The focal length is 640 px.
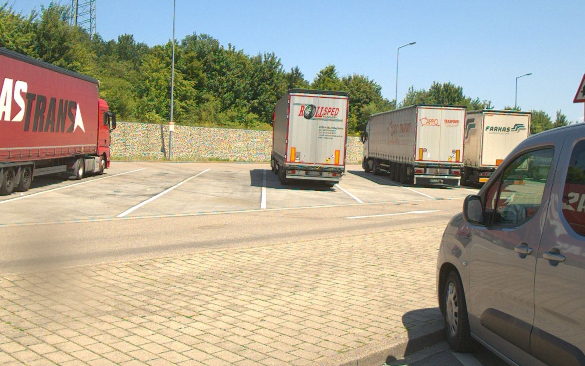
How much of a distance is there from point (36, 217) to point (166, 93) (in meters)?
37.6

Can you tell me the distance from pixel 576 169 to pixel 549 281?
0.62 meters

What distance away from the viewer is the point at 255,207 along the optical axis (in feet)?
62.0

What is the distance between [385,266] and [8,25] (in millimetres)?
40126

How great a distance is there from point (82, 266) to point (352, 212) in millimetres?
10723

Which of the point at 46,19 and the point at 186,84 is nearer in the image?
the point at 46,19

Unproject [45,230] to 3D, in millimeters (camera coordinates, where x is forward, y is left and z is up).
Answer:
(12422, 4836, -883)

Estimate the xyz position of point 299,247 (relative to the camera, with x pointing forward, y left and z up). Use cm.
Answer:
(972, -10, -94)

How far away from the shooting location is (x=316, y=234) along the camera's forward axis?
12.4m

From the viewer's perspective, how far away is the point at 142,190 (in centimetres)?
2297

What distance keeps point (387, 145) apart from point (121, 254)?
31.1 meters

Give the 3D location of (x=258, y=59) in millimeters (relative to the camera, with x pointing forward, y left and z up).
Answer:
(59688, 3229, 11071)

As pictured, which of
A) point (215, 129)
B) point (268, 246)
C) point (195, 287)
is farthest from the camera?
point (215, 129)

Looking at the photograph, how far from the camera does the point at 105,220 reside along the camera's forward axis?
14.7 metres

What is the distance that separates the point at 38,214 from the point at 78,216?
973 millimetres

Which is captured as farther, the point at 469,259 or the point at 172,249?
the point at 172,249

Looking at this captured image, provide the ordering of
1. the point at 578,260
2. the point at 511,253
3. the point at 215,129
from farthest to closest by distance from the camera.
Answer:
the point at 215,129 > the point at 511,253 > the point at 578,260

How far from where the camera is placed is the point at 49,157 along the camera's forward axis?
2179 cm

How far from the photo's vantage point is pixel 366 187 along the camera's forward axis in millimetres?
30255

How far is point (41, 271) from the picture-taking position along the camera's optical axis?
719 cm

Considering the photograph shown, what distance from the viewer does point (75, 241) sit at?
10.9m

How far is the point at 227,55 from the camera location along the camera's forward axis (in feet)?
190

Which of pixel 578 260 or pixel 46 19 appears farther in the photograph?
pixel 46 19
